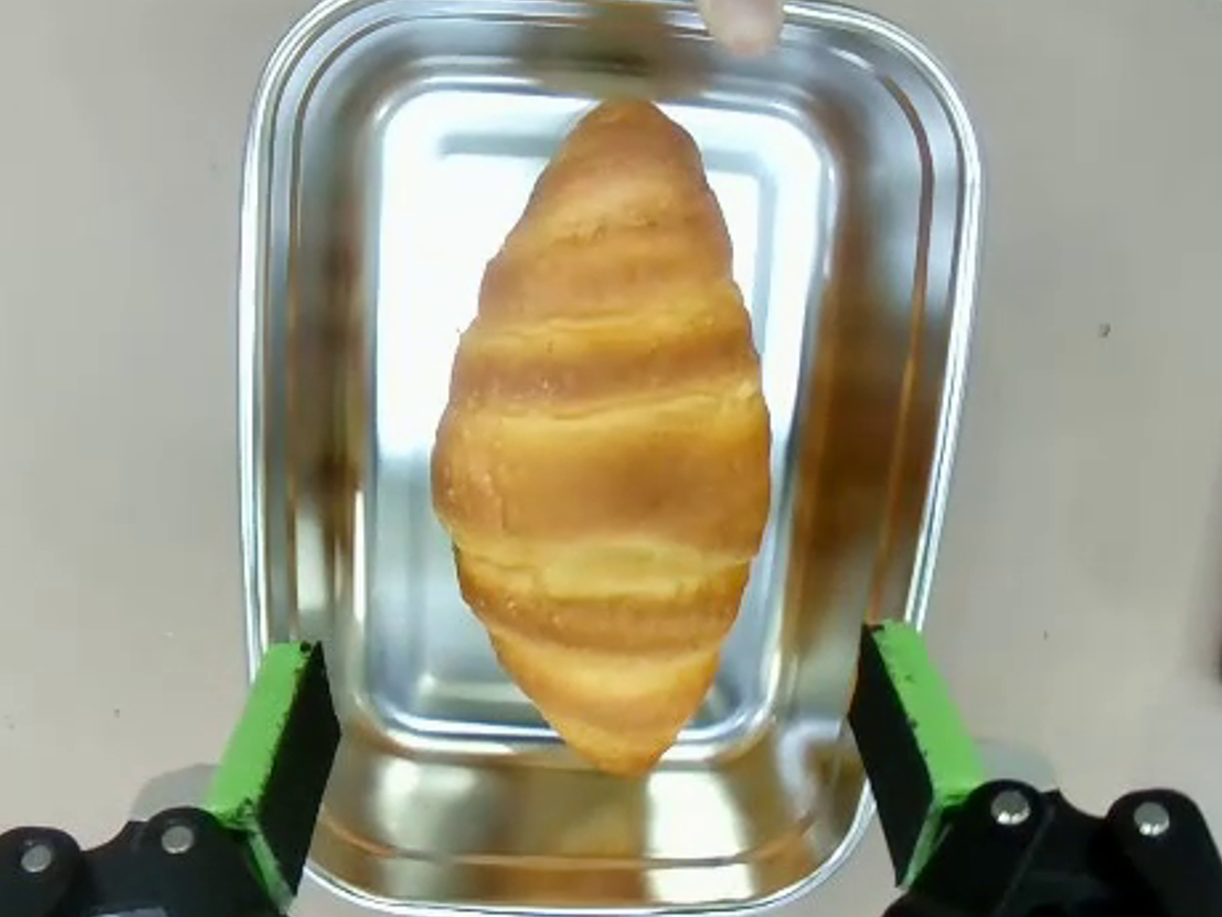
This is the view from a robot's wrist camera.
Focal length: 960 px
| the bread grip opening | 6 centimeters |
| distance camera to the outer steel tray at pixel <418, 102> | 20 centimeters |
| real length of the bread | 11 centimeters |
